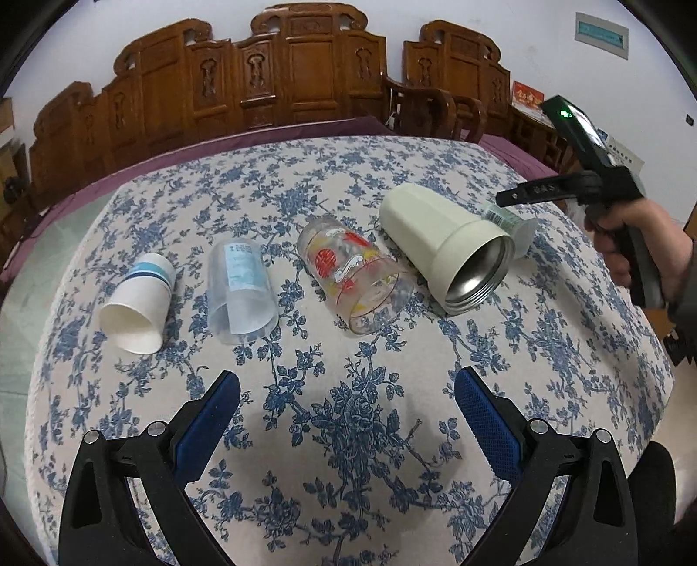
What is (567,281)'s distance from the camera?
11.43 inches

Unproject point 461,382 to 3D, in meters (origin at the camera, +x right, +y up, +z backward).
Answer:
(0.052, -0.039, -0.109)

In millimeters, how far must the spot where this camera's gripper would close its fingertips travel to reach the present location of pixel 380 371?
87

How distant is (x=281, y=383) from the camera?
19.7 cm

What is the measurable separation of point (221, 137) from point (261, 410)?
1175 millimetres

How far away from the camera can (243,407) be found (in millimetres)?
183

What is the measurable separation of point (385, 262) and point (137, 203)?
495mm

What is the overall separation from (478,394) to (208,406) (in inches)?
4.06

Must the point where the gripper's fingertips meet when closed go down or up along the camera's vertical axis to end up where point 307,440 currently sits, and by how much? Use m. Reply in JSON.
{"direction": "down", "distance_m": 0.069}

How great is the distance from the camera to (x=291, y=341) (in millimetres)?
224

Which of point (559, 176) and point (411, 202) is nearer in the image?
point (559, 176)

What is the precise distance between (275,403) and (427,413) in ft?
0.383

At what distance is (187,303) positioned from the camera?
243 mm

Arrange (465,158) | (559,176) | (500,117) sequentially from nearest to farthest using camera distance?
(559,176) → (465,158) → (500,117)

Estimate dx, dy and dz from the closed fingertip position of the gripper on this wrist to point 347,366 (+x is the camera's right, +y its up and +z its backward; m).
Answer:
(0.000, -0.022, -0.081)

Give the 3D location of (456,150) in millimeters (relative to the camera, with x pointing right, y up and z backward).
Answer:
(276, 369, -568)

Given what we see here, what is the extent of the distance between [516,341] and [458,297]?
0.078 meters

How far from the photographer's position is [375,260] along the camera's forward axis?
20.1cm

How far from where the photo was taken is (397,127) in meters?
0.941

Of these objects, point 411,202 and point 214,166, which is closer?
point 411,202

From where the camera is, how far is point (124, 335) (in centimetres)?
18.8

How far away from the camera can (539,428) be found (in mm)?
62

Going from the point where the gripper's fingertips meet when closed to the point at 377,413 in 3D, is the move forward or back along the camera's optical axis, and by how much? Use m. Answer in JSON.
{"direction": "forward", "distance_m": 0.057}

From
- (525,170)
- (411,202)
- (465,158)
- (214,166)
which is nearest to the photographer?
(411,202)

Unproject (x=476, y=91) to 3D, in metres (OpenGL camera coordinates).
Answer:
(0.710, 1.132, -1.031)

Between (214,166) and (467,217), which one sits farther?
(214,166)

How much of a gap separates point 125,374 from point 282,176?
0.376 m
